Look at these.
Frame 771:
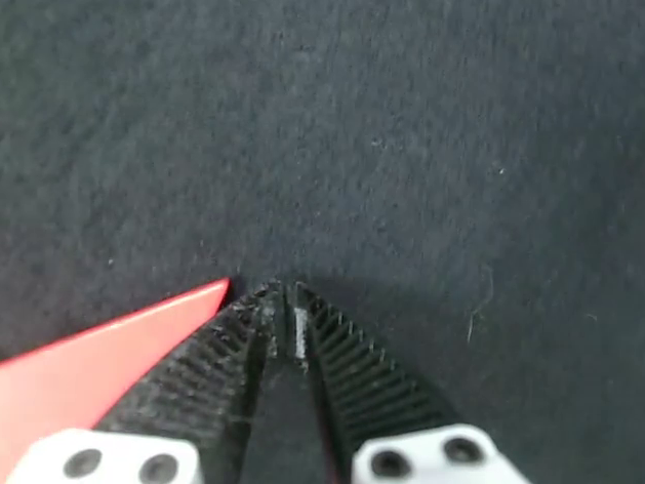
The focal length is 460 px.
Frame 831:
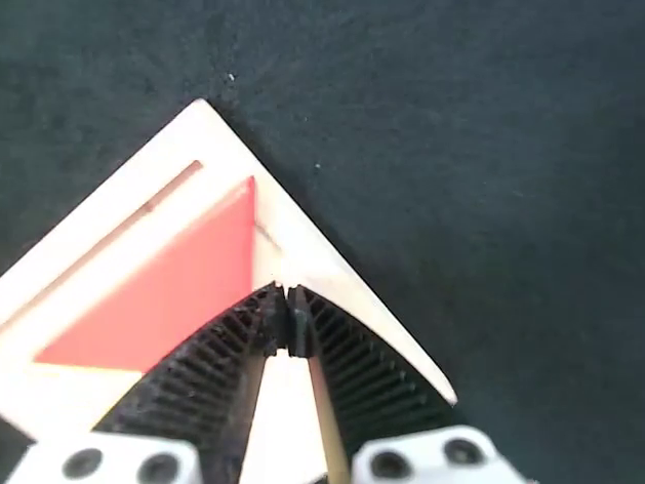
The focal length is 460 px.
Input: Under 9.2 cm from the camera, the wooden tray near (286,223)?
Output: No
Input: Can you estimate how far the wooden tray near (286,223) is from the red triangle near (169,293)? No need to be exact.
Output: About 4 cm apart.
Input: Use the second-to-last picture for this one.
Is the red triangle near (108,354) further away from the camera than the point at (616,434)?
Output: No
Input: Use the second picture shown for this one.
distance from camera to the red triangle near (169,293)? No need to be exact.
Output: About 14 cm from the camera.
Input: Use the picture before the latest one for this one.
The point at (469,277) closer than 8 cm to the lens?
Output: No
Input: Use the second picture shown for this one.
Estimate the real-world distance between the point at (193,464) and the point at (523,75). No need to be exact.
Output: They're about 12 cm apart.
